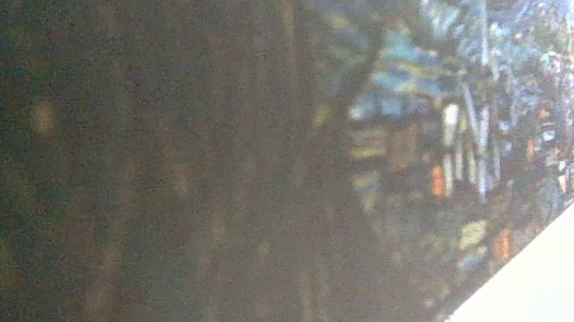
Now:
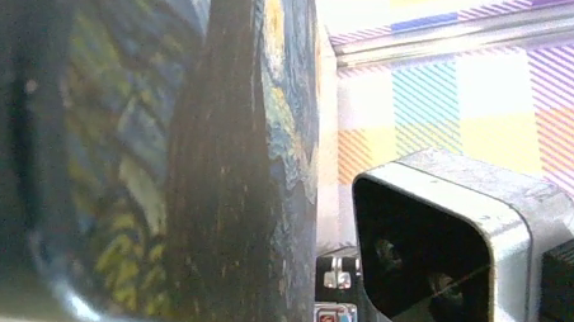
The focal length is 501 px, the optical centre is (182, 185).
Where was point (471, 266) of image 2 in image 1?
out of view
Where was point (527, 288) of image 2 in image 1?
out of view
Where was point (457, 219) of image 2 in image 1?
out of view
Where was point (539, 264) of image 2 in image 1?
out of view
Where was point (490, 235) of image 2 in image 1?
out of view
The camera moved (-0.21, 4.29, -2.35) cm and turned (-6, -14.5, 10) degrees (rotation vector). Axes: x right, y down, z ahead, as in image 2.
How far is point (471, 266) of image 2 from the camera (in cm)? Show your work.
In image 1: out of view, so can't triangulate
Depth by eye ≈ 10.2 cm
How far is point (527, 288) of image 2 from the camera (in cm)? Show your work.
In image 1: out of view, so can't triangulate
Depth by eye ≈ 9.4 cm
